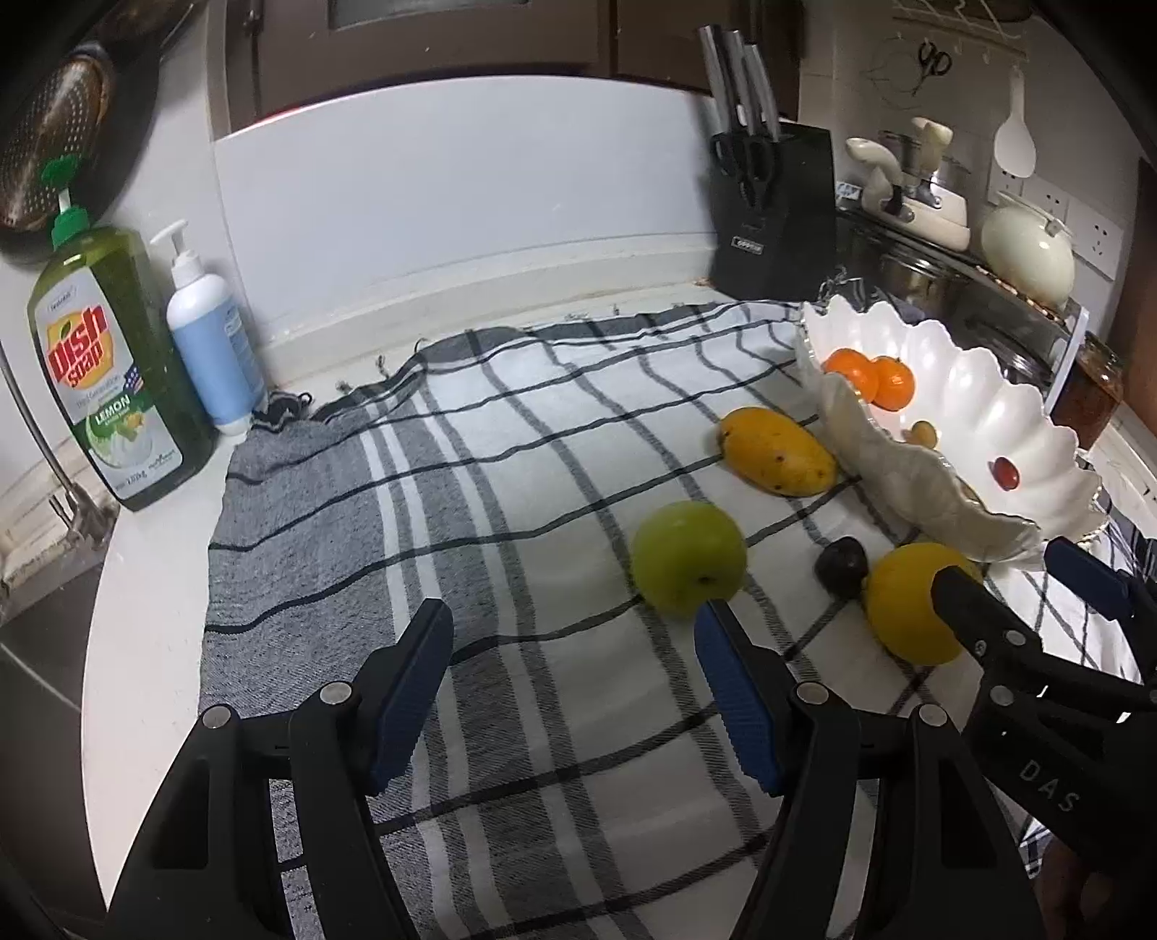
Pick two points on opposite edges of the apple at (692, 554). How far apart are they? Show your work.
Actual size ≈ 4.9 cm
Edges: (633, 586), (740, 530)
Size in pixels = √((740 - 633)² + (586 - 530)²) = 121 px
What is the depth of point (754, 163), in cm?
33.4
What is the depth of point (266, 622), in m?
0.176
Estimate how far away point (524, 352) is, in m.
0.347
